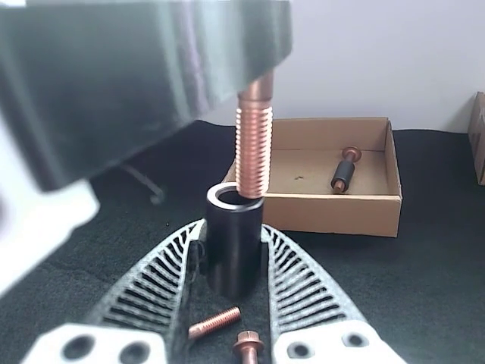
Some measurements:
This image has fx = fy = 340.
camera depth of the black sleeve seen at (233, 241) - 113 mm
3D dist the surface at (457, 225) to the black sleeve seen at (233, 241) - 272 mm
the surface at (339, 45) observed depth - 416 mm
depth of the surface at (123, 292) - 91 mm
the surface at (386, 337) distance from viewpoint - 231 mm
